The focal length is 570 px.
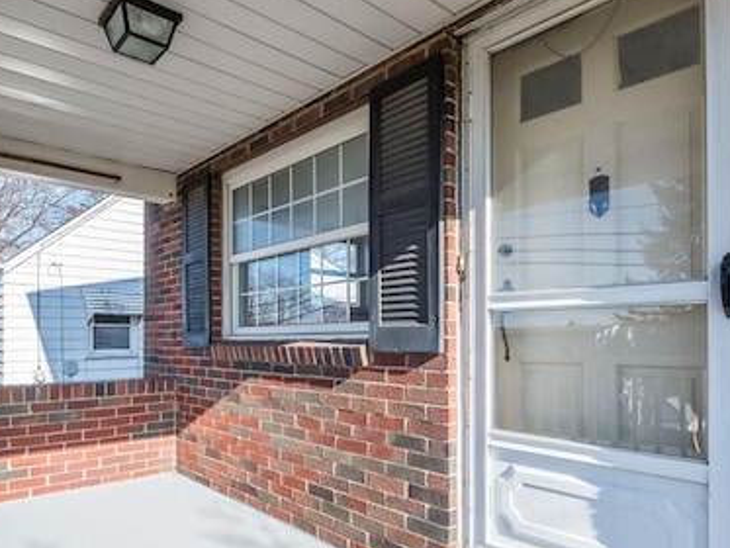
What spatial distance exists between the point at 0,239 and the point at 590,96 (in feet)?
41.5

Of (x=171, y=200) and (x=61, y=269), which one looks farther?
(x=61, y=269)

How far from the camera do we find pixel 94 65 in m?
2.70

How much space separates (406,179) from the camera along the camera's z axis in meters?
2.67

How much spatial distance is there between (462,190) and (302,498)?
6.26ft

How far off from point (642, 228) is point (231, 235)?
9.23ft

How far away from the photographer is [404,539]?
2.62 meters

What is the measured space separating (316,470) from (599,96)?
225 cm

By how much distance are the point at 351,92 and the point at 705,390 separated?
2.09m

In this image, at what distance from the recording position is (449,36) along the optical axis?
102 inches

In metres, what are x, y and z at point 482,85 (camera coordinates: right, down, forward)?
(0.49, -0.81, 2.56)

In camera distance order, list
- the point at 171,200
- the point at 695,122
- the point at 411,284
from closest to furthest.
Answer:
the point at 695,122, the point at 411,284, the point at 171,200

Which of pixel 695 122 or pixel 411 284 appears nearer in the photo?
pixel 695 122

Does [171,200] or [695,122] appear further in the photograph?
[171,200]

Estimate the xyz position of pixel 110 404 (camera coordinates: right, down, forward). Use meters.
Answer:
(-1.93, 0.98, 4.14)

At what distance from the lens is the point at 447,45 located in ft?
8.47

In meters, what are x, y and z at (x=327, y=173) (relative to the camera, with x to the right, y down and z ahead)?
(-0.23, -0.59, 3.39)

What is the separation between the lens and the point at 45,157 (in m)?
3.75

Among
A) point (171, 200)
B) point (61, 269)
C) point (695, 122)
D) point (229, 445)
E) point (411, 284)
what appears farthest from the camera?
point (61, 269)

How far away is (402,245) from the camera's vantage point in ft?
8.79

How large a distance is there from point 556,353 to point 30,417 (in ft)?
11.5

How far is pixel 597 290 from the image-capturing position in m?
2.18

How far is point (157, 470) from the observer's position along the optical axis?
4.34 metres
